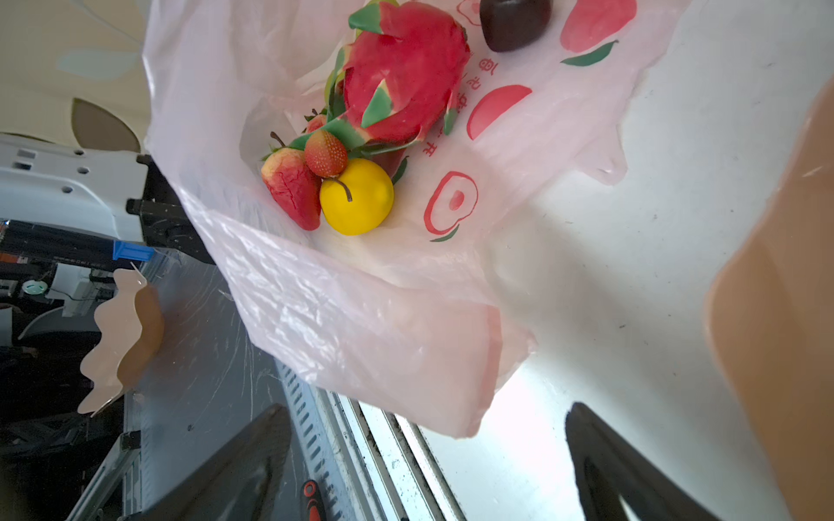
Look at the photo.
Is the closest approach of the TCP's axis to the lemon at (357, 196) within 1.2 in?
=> no
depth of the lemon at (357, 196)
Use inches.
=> about 10.2 in
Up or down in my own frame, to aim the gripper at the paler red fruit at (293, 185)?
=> up
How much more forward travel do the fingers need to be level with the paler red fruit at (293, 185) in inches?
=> about 7.6 in
